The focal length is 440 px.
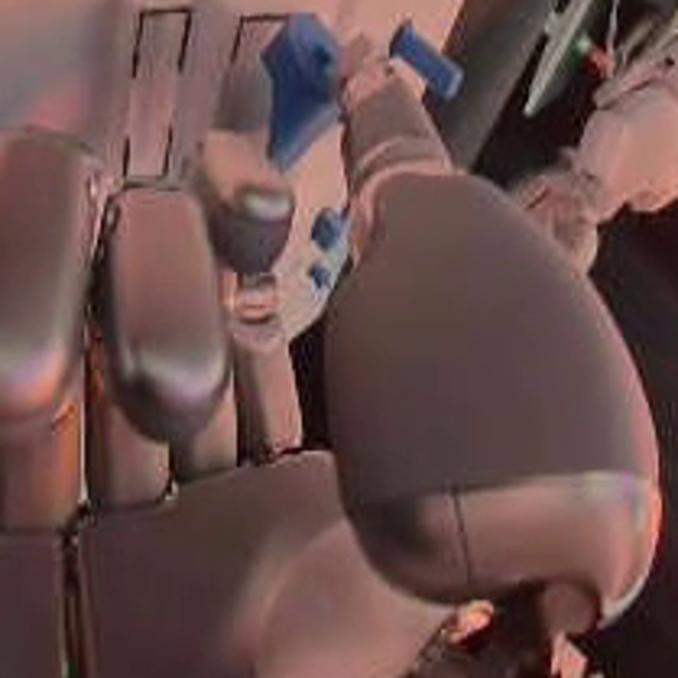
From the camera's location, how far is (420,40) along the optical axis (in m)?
0.216

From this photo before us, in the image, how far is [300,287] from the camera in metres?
0.378

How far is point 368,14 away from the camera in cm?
19.5

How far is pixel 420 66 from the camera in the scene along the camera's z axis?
0.220 meters

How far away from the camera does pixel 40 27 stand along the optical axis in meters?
0.085

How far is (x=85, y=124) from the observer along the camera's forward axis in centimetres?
11.7

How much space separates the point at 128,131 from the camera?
0.416 ft

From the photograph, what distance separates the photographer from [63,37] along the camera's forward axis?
9.2 centimetres

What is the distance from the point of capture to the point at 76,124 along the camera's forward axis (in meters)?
0.114
